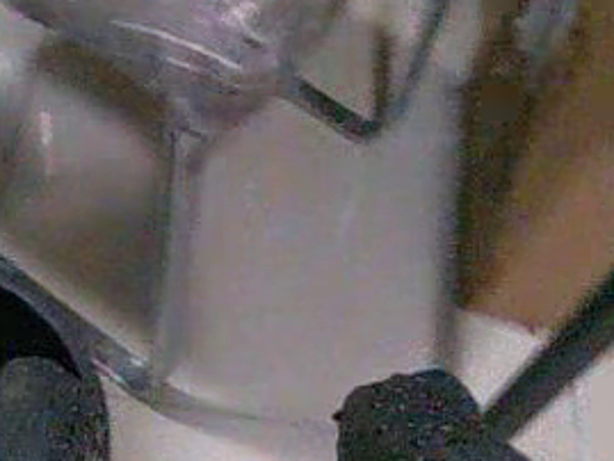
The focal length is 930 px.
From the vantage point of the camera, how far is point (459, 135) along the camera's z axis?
0.99 meters

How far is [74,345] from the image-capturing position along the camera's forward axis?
1.702 ft

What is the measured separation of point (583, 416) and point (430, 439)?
815mm

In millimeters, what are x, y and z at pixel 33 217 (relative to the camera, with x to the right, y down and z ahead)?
(-259, -13, 847)

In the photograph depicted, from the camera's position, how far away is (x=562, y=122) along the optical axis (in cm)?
74.2

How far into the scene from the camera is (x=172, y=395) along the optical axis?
78.3 cm

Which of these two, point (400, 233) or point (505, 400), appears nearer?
point (505, 400)

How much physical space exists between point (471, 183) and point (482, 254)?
9.7 centimetres

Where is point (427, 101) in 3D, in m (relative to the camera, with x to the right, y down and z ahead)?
(0.120, -0.131, 1.006)

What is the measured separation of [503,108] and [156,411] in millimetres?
417

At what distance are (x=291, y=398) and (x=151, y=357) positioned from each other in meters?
0.14

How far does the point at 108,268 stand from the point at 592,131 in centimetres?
41.7

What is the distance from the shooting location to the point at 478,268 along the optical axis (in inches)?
34.08

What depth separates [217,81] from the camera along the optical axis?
455mm

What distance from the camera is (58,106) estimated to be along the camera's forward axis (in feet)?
3.01

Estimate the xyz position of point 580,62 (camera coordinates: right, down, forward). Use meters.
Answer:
(0.196, -0.120, 0.733)

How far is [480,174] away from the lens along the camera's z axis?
0.91 meters

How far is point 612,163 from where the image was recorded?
27.03 inches

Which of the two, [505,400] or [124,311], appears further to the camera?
[124,311]

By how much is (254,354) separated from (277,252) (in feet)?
0.36
